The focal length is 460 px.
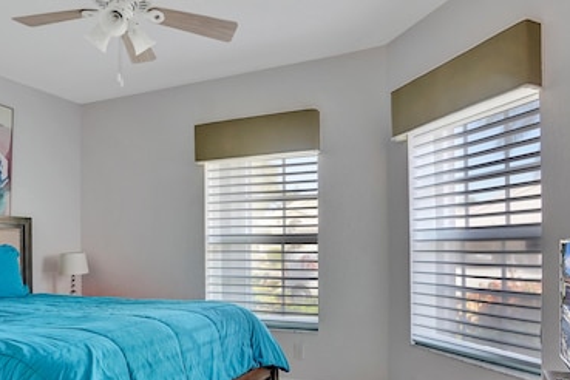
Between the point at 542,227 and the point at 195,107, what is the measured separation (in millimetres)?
2944

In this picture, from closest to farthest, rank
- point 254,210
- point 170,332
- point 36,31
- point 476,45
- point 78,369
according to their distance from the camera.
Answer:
point 78,369 < point 170,332 < point 476,45 < point 36,31 < point 254,210

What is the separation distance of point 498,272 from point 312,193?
1.55m

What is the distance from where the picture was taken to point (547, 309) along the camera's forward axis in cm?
216

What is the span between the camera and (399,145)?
129 inches

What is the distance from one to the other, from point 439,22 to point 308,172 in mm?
1368

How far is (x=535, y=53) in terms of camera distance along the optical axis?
7.66ft

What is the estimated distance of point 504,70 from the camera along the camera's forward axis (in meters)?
2.41

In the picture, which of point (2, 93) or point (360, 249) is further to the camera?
point (2, 93)

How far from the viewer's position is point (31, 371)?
1.46 metres

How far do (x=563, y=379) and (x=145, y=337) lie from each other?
1.63 m

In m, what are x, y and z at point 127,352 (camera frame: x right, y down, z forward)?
(-0.63, 0.65, 1.77)

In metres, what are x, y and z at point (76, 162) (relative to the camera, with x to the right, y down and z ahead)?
(-2.08, -0.25, 4.63)

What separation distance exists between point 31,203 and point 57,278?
0.75 meters

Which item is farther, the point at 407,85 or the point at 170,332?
the point at 407,85

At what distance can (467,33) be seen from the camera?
9.16 ft

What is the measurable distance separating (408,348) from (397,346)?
0.36 feet

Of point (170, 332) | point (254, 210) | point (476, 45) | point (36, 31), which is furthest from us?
point (254, 210)

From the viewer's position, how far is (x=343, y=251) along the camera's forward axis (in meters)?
3.45

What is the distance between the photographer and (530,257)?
2.34 m

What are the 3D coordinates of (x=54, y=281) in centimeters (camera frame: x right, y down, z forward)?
(-218, 88, 426)

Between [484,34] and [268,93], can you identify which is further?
[268,93]

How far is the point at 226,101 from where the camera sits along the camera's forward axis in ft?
13.2
